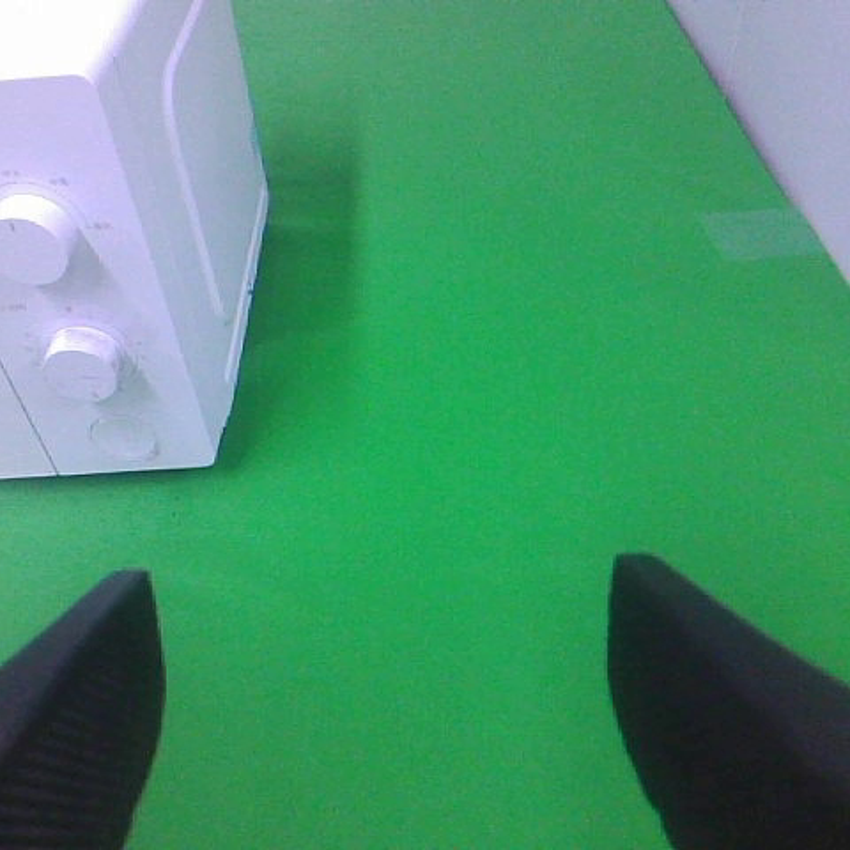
Pulling the round button at [32, 234] toward the side edge of the photo it's closest to: right or left?
A. right B. left
B
Once the photo is flipped top to bottom, which side of the frame holds the white microwave at [36, 181], left or right?
A. left B. right
A
Which direction, right or left, do you sweep the round button at [32, 234] to get it closer to the gripper, as the camera sees it?
A. right B. left
A
